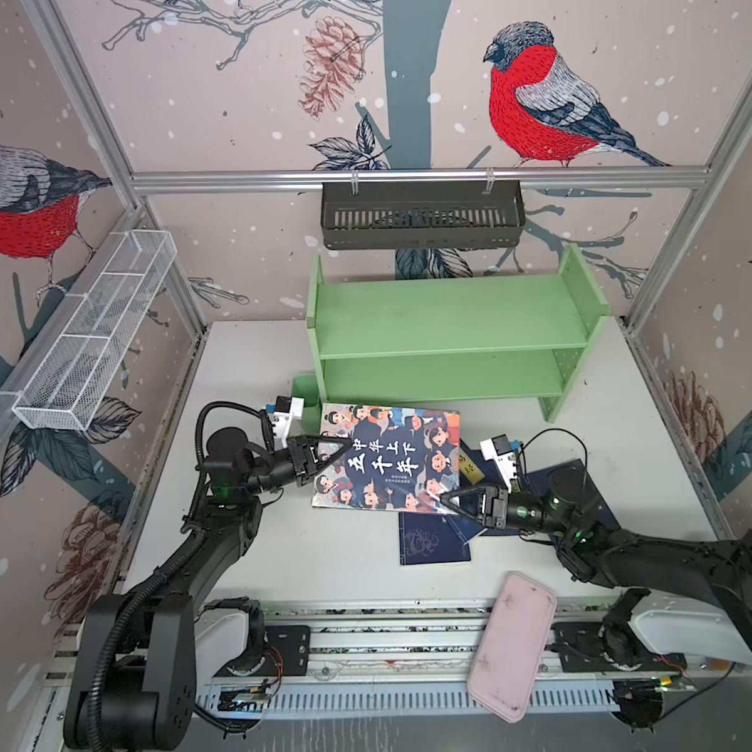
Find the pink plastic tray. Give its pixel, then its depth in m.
(511, 654), 0.717 m
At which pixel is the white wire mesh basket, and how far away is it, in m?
(69, 383), 0.715 m
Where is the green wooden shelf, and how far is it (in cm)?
(458, 338), 81.7 cm
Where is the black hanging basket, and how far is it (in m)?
(356, 215), 0.950 m
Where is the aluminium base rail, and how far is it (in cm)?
(368, 657), 74.6 cm
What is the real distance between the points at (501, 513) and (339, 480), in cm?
25.5
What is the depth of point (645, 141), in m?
0.910
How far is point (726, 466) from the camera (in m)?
0.923
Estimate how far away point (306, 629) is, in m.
0.758
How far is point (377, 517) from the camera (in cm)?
88.7
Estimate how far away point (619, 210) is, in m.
1.024
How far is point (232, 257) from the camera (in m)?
1.106
